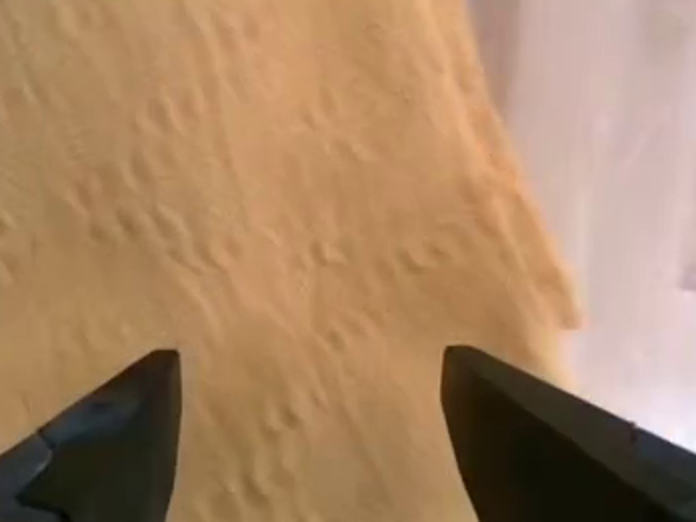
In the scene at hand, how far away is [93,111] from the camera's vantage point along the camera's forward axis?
0.146 metres

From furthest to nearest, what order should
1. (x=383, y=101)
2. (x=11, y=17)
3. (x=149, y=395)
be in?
(x=383, y=101) → (x=11, y=17) → (x=149, y=395)

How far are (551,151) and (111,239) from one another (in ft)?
0.430

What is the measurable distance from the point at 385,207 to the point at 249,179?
0.039 metres

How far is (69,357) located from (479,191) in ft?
0.390

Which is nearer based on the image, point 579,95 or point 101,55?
point 101,55

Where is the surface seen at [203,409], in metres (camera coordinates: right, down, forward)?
(-0.038, 0.038, 0.164)

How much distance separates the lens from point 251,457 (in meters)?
0.169

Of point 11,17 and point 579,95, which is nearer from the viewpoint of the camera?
point 11,17

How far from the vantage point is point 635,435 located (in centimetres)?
7.9

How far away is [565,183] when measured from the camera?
0.207m

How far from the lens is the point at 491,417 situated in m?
0.091

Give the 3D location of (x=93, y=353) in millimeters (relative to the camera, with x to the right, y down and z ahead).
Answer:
(-62, 22, 151)

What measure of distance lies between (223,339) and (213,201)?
0.035 metres

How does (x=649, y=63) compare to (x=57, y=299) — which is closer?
(x=57, y=299)

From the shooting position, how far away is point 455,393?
104 mm

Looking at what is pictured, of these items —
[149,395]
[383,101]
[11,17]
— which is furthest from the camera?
[383,101]

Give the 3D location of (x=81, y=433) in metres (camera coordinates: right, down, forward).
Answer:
(-0.029, 0.019, 0.068)

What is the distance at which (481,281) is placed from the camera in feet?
0.633

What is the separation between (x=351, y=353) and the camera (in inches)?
7.02

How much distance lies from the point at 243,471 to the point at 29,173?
0.093m

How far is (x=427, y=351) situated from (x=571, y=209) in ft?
0.212

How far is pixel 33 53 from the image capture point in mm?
140
